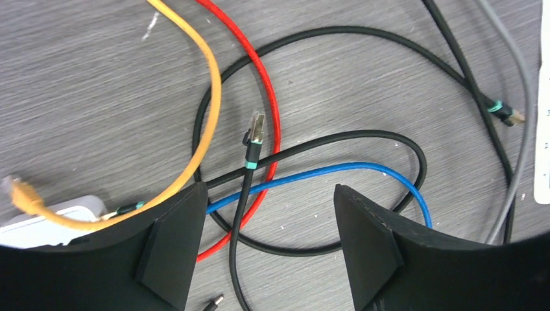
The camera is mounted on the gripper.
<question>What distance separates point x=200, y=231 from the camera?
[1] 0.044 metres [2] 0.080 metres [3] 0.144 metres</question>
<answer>3</answer>
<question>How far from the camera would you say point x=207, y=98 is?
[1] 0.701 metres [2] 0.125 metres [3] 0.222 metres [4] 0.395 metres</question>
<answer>3</answer>
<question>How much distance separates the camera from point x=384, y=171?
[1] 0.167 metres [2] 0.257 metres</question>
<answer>2</answer>
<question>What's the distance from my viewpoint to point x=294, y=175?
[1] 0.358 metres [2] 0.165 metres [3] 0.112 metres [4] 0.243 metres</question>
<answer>4</answer>
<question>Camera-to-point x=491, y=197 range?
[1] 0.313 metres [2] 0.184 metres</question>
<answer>1</answer>
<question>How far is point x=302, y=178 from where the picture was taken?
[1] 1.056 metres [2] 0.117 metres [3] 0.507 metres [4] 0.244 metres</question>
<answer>4</answer>
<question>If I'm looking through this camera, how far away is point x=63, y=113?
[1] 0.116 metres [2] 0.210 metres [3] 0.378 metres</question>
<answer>2</answer>
